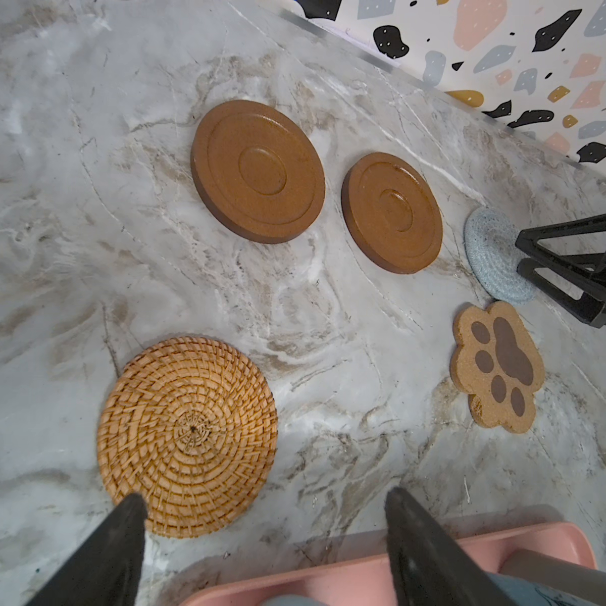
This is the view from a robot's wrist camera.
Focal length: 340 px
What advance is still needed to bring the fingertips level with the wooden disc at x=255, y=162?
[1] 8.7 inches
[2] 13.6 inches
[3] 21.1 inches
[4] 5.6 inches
[1] 8.7 inches
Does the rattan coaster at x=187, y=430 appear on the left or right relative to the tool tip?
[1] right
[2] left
[2] left
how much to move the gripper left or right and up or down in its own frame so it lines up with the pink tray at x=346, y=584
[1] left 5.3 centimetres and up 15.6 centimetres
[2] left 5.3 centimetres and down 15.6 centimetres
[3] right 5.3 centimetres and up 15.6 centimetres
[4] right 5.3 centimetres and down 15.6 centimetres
[4] right 5.3 centimetres and down 15.6 centimetres
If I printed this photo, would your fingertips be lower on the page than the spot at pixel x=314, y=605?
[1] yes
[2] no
[2] no
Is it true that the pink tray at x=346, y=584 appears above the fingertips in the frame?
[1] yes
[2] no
[2] no
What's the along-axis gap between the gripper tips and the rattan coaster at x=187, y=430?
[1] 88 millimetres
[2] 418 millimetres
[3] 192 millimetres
[1] 88 millimetres
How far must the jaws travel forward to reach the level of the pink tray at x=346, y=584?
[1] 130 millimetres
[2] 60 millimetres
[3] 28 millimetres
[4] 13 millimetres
[2] 60 millimetres
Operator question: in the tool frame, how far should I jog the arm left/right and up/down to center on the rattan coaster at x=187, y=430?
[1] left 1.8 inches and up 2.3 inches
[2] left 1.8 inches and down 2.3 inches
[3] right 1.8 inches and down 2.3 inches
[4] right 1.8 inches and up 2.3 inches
[2] left 1.8 inches and down 2.3 inches
